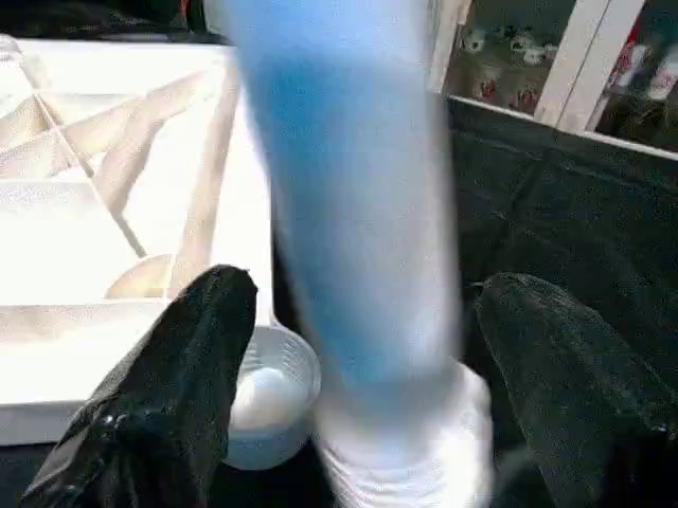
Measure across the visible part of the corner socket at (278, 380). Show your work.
Actual span ~ 5.9 cm
Edge pixels: (260, 470), (289, 331)
Span in pixels = sqrt((289 - 260)**2 + (470 - 331)**2) = 142 px
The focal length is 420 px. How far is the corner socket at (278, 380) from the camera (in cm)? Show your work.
Distance = focal length * actual span / span in pixels = 420 * 5.9 / 142 = 17.5 cm
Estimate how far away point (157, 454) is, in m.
0.057
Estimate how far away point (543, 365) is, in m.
0.077
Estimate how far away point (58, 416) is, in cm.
18.0
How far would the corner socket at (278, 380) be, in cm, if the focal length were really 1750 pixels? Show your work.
Distance = focal length * actual span / span in pixels = 1750 * 5.9 / 142 = 72.7 cm
